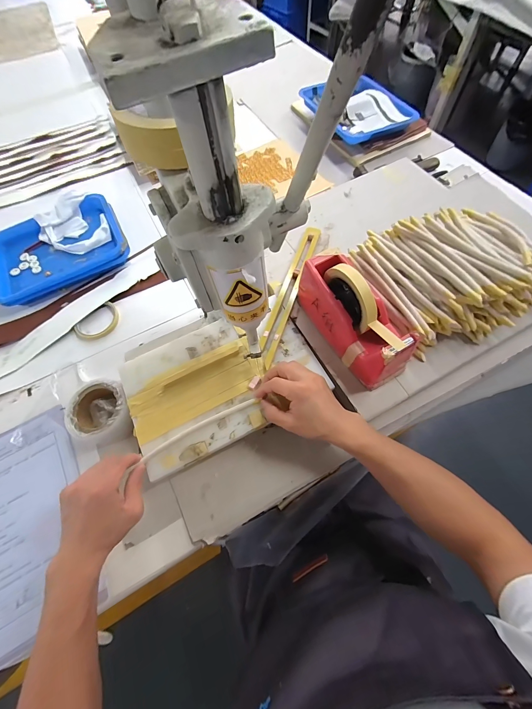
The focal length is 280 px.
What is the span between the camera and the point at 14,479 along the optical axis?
464mm

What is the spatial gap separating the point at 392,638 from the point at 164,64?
0.441 m

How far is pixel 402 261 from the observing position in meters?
0.447

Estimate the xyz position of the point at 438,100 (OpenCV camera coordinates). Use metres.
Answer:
(0.924, -1.362, 1.525)

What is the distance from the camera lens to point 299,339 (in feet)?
1.547

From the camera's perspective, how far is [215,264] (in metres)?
0.242

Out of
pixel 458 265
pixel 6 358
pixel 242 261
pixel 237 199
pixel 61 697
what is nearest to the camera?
pixel 237 199

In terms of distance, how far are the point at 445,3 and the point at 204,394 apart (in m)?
2.123

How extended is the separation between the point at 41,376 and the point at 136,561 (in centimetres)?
37.1

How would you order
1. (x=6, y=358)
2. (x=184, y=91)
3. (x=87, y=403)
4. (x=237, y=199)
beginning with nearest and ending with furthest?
(x=184, y=91), (x=237, y=199), (x=87, y=403), (x=6, y=358)

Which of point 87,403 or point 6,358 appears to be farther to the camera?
point 6,358

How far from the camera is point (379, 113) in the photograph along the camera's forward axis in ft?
2.385

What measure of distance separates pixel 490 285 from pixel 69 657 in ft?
2.143

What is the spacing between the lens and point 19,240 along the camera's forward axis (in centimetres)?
65.5

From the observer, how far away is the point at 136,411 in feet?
1.438

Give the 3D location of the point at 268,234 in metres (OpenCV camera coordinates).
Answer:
(0.002, -0.124, 0.292)

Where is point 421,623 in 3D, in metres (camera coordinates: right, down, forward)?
(0.142, 0.247, 0.261)

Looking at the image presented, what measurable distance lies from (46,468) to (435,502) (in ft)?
1.926

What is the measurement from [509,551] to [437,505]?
0.082 m

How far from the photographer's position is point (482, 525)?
345 millimetres

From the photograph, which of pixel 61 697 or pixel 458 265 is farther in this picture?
pixel 458 265

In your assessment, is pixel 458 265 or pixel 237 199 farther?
pixel 458 265

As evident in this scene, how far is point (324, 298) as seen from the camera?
0.412m
